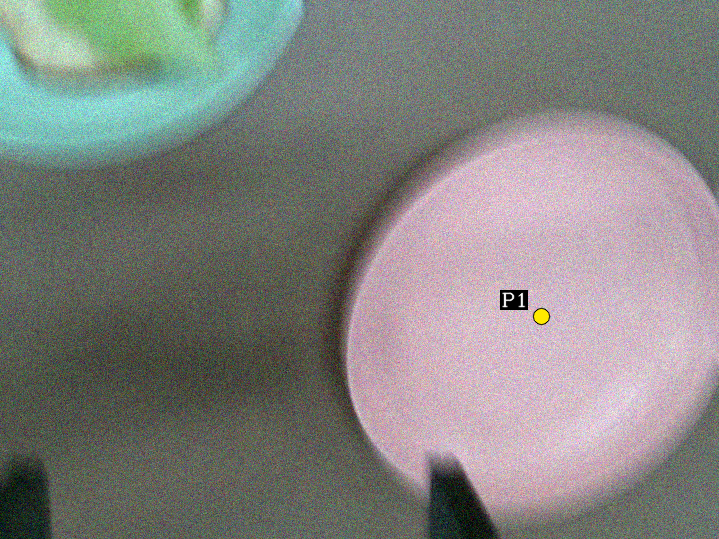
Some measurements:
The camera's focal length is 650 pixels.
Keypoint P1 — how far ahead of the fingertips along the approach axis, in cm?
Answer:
16.2cm
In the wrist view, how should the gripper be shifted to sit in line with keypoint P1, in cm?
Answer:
right 14.2cm, then up 0.7cm
